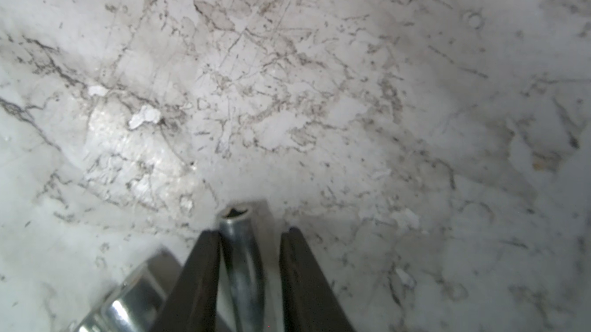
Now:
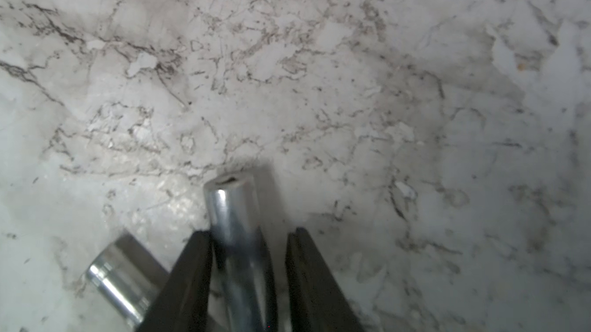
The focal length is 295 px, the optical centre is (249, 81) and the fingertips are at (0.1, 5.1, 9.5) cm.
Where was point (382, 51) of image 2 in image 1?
[396, 133]
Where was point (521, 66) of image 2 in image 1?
[537, 166]
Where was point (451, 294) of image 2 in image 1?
out of view
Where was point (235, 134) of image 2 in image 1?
[236, 201]
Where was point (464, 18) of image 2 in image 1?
[485, 108]
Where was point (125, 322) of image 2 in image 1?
out of view
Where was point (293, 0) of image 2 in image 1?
[309, 68]
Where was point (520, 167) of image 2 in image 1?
[524, 268]
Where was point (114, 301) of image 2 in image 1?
out of view
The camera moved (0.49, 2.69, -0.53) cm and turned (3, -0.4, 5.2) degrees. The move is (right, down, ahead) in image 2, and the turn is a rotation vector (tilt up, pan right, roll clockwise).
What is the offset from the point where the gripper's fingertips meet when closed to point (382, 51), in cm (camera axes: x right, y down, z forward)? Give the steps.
In image 1: (396, 133)
Lens distortion: small
Without the rotation = (396, 133) rotated by (-3, 0.4, -5.2) degrees = (405, 135)
Shift in y = 135 - 51 = 84 px
Pixels from centre = 135 - 81 = 54 px
Depth = (focal length * move down - pixels from centre * move ahead) / shift = (295 * 2.69 - 54 * (-0.53)) / 84 = (793.55 - (-28.62)) / 84 = 822.17 / 84 = 9.8 cm
Right of the camera = (x - centre x) * depth / focal length = (382 - 249) * 9.8 / 295 = 4.4 cm
Down from the camera = (y - centre y) * depth / focal length = (51 - 81) * 9.8 / 295 = -1.0 cm
Offset = (right, down, depth) - fingertips = (4.4, -1.0, 9.8) - (0.1, 5.1, 9.5) = (4.3, -6.1, 0.3) cm
Would the fingertips close on that exact spot? no
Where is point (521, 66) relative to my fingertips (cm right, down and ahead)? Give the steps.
In image 1: (537, 166)
Lens distortion: small
Without the rotation = (537, 166) rotated by (-3, 0.4, -5.2) degrees = (553, 156)
Shift in y = 156 - 66 = 90 px
Pixels from centre = 156 - 81 = 75 px
Depth = (focal length * move down - pixels from centre * move ahead) / shift = (295 * 2.69 - 75 * (-0.53)) / 90 = (793.55 - (-39.75)) / 90 = 833.3 / 90 = 9.3 cm
Right of the camera = (x - centre x) * depth / focal length = (521 - 249) * 9.3 / 295 = 8.6 cm
Down from the camera = (y - centre y) * depth / focal length = (66 - 81) * 9.3 / 295 = -0.5 cm
Offset = (right, down, depth) - fingertips = (8.6, -0.5, 9.3) - (0.1, 5.1, 9.5) = (8.5, -5.6, -0.2) cm
Would the fingertips close on that exact spot? no
